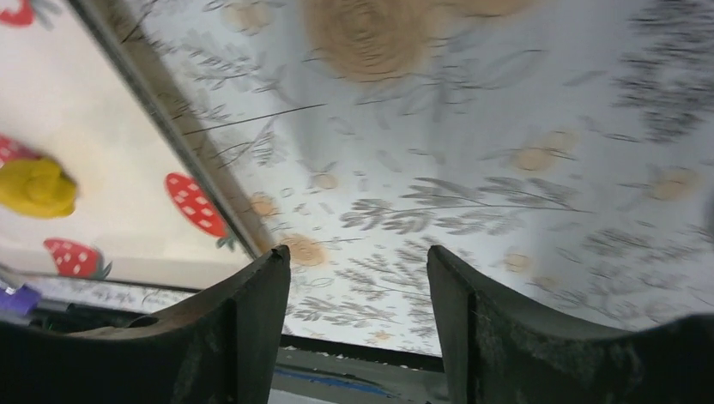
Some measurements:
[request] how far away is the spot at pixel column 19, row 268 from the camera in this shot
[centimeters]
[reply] About 40.3 cm.
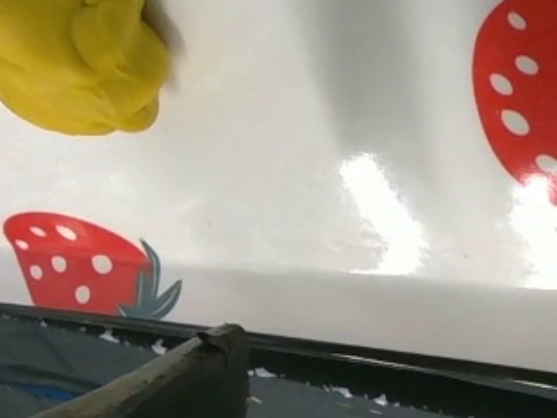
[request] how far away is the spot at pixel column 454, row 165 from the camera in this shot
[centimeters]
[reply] About 17.5 cm.
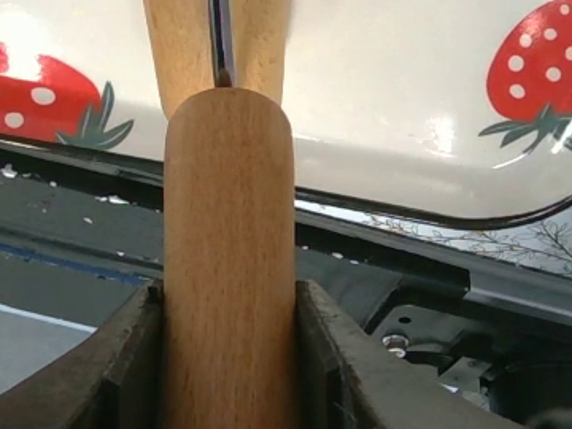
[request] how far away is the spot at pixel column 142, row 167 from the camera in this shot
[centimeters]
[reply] About 28.9 cm.
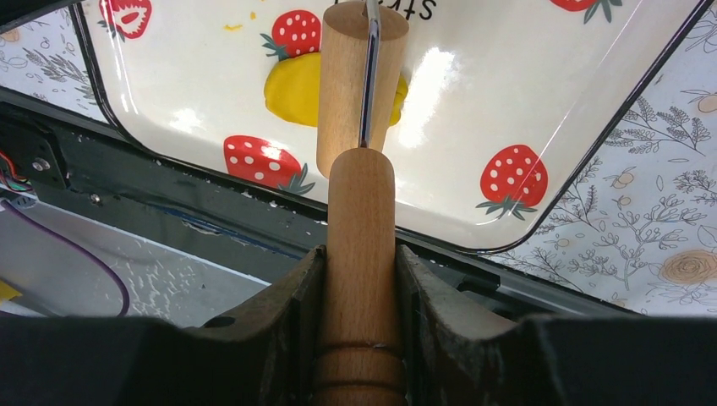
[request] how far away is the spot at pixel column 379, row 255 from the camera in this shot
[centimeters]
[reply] About 12.9 cm.
